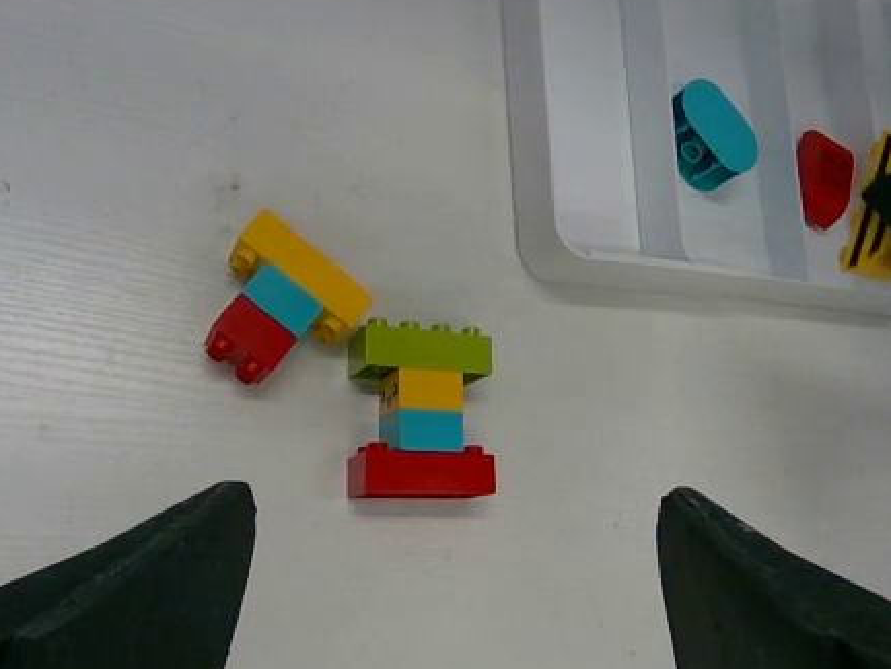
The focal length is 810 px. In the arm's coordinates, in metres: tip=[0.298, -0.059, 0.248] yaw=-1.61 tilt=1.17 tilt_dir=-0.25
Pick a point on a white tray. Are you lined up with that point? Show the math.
White tray: at (632, 1)
Spot straight below the gripper: (235, 559)
Gap right in the picture ≈ 0.207 m
Gap up in the picture ≈ 0.343 m
Picture right, in the arm's axes = (cos(yaw), sin(yaw)) = (cos(-1.61), sin(-1.61)) = (-0.039, -0.999)
Picture up, in the arm's axes = (-sin(yaw), cos(yaw)) = (0.999, -0.039)
Move = gap right × picture right + gap up × picture up = 0.207 × (-0.039, -0.999) + 0.343 × (0.999, -0.039) = (0.335, -0.220) m
New position = tip + move = (0.298, -0.059) + (0.335, -0.220) = (0.633, -0.279) m
Length of the move = √(0.335² + (-0.220)²) = 0.401 m
Lined up (within 0.02 m)? 0.401 ≥ 0.02, so no
